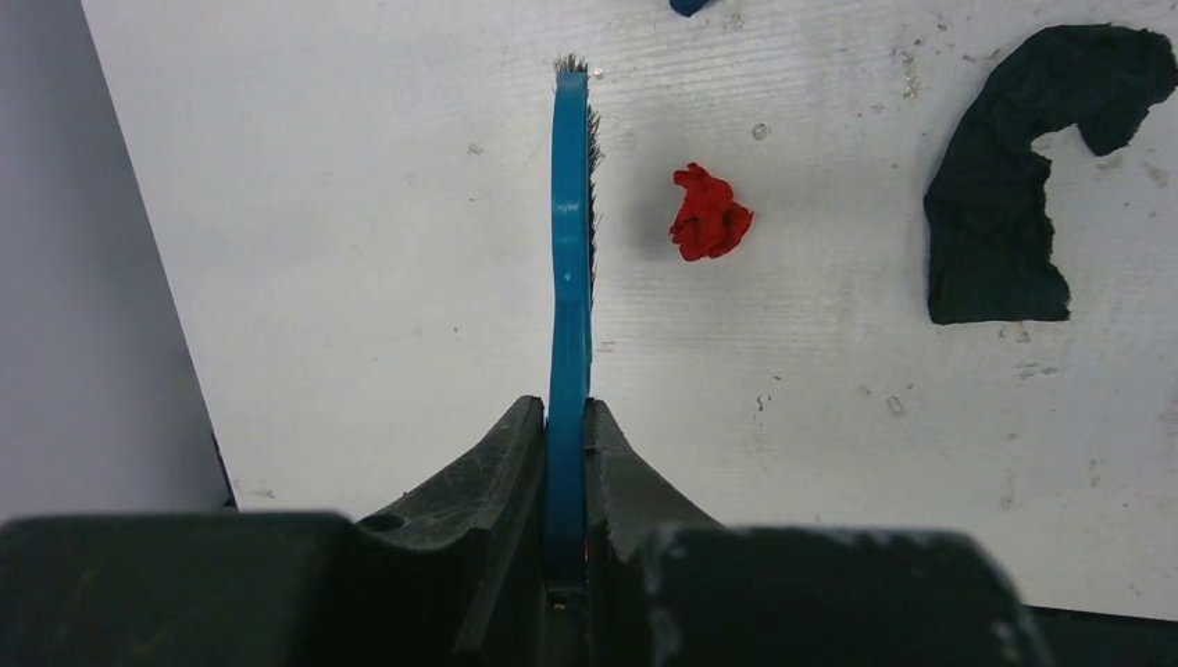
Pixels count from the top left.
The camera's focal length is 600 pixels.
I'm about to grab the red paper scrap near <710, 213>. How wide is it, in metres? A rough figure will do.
0.03 meters.

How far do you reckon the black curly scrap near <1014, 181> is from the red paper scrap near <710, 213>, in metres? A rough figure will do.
0.12 meters.

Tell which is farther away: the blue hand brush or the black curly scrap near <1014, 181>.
The black curly scrap.

